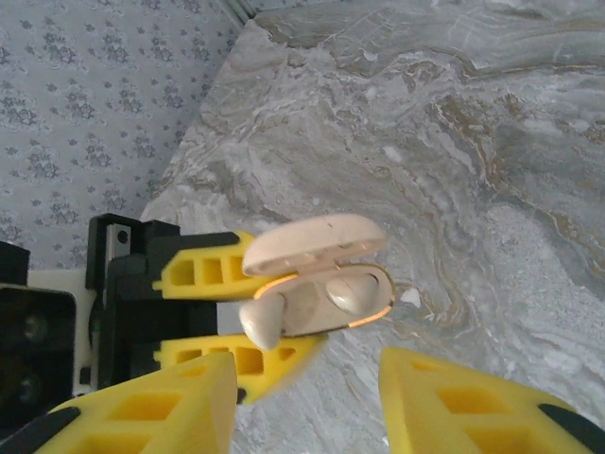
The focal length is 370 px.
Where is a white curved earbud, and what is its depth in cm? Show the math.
Pixel: (261, 316)
Opposite edges: (257, 345), (263, 297)
Apparent size = √((263 − 257)² + (345 − 297)²) = 48 px
Physical size ≈ 1.7 cm
Depth = focal length × physical size / apparent size = 370 × 1.7 / 48 = 13.1 cm
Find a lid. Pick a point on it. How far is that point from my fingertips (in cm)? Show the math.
Where the fingertips would meet: at (308, 366), depth ≈ 9.4 cm
Lid: at (331, 238), depth ≈ 12.7 cm
Ahead = object depth − fingertip depth = 12.7 − 9.4 = 3.3 cm
Right of the fingertips ≈ 0.8 cm
Down from the fingertips ≈ -3.1 cm
Distance = √(ahead² + right² + down²) = √(3.3² + 0.8² + (-3.1)²) = 4.6 cm
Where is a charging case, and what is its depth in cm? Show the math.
Pixel: (309, 248)
Opposite edges: (307, 220), (328, 330)
Apparent size = √((328 − 307)² + (330 − 220)²) = 112 px
Physical size ≈ 4.1 cm
Depth = focal length × physical size / apparent size = 370 × 4.1 / 112 = 13.5 cm
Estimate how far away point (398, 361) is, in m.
0.081
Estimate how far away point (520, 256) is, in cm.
34.2
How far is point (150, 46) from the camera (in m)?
0.666
